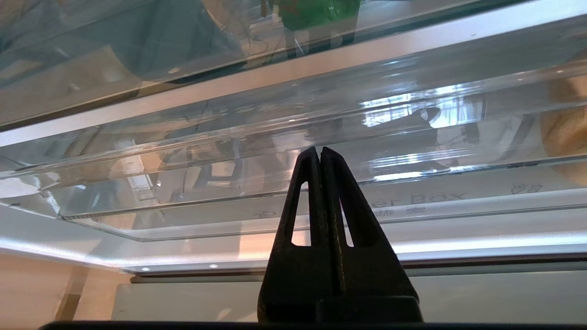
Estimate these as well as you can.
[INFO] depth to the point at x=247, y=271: 27.7cm
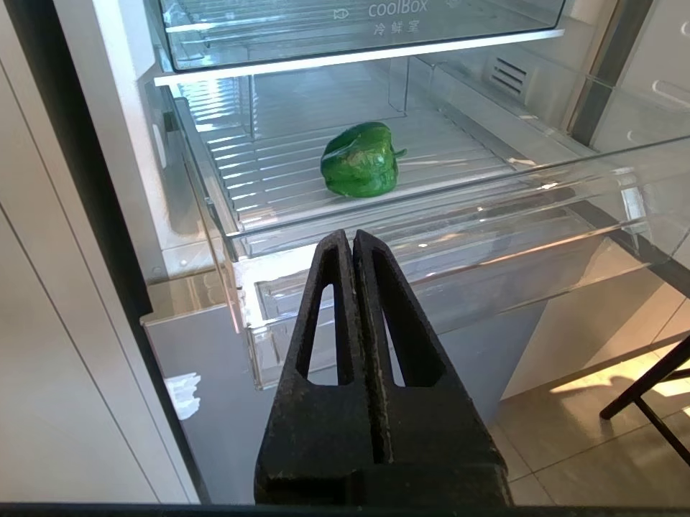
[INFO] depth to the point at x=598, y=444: 125.8cm
